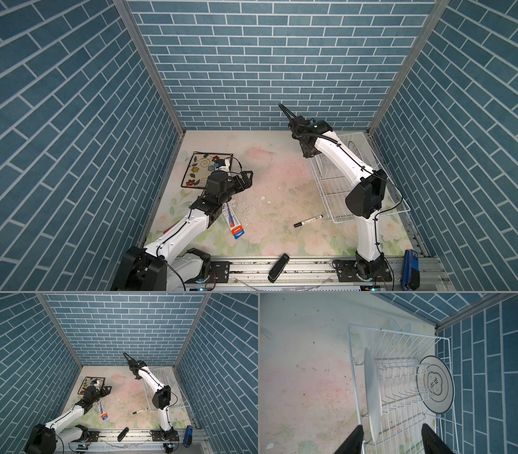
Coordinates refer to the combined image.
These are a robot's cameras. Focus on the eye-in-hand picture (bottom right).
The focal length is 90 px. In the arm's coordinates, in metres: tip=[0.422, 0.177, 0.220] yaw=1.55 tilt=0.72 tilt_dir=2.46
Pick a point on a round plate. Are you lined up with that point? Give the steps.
Round plate: pixel (435, 385)
Where the gripper would land, going straight down: (376, 416)
Gap right in the image ≈ 0.233 m
Gap up in the image ≈ 0.041 m
Image right, in the arm's axes = (cos(yaw), sin(yaw)) = (cos(1.55), sin(1.55)) = (0.021, 1.000)
Image up, in the arm's axes = (-sin(yaw), cos(yaw)) = (-1.000, 0.021)
Move = gap right * image right + gap up * image up = 0.233 * (0.021, 1.000) + 0.041 * (-1.000, 0.021) = (-0.036, 0.234) m
Goal = tip + move = (0.422, 0.177) + (-0.036, 0.234) = (0.386, 0.411) m
Length of the move = sqrt((-0.036)^2 + 0.234^2) = 0.237 m
Lined up (within 0.02 m)? 0.237 >= 0.02, so no
